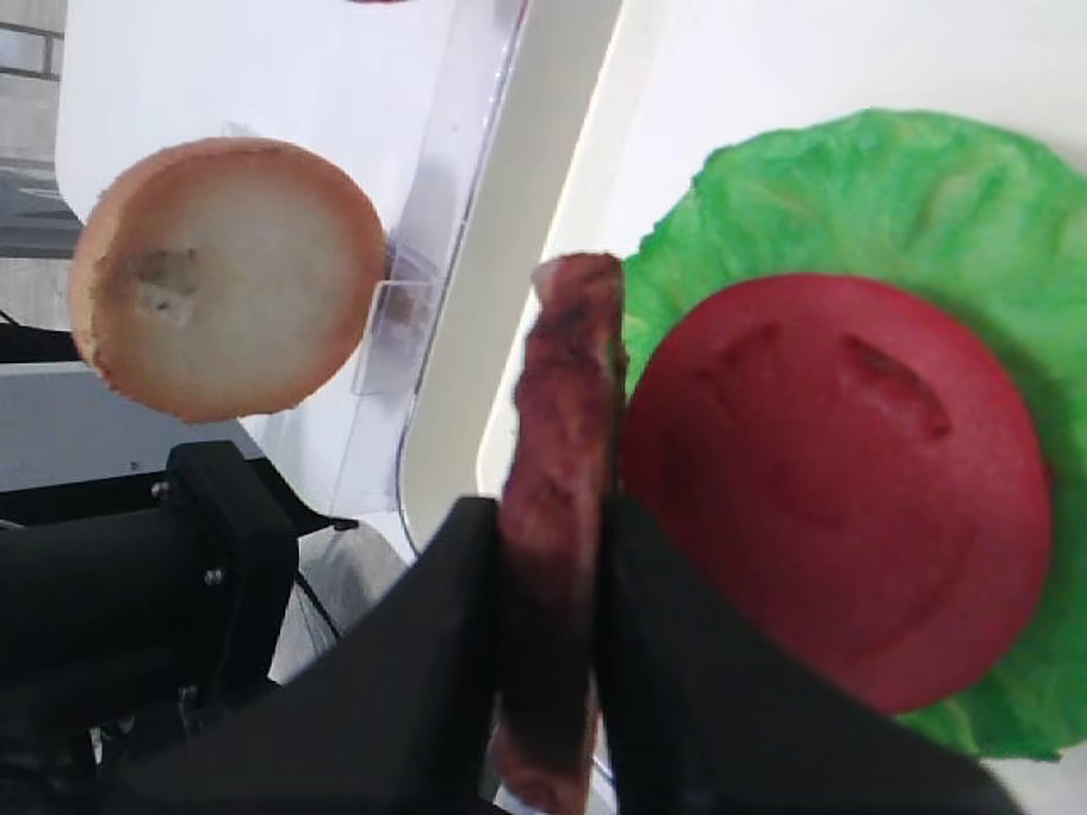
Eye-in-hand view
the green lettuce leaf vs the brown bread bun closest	the green lettuce leaf
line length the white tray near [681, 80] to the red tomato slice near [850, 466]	4 inches
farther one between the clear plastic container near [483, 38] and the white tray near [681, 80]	the clear plastic container
